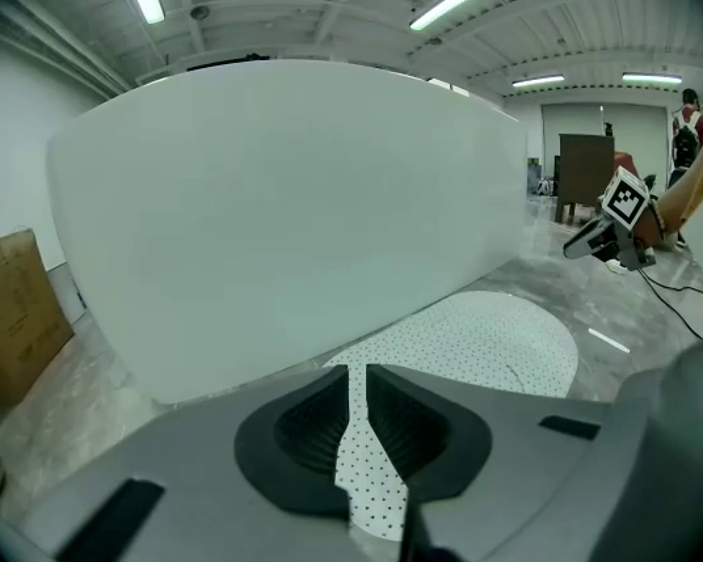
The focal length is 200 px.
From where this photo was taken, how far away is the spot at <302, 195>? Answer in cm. 30.3
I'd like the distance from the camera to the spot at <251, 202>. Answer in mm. 273
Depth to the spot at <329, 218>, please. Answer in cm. 33.7
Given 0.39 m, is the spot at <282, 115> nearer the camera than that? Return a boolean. True
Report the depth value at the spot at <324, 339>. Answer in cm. 42.4
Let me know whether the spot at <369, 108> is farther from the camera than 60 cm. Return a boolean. False
